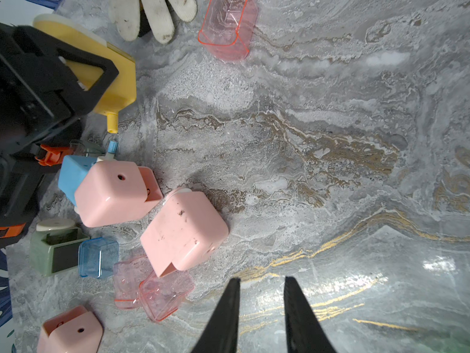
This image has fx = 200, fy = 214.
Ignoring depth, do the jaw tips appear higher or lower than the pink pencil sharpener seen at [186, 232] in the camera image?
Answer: The jaw tips are lower in the camera image.
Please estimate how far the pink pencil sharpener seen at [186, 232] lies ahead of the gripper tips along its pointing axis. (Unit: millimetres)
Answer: Looking down the gripper's axis, the fingertips are behind the pink pencil sharpener seen at [186, 232] by 94 mm.
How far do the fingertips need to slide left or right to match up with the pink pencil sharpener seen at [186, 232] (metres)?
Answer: In the left-right direction, the pink pencil sharpener seen at [186, 232] is displaced from the claw by 0.080 m to the left.
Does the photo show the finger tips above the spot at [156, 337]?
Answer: Yes.
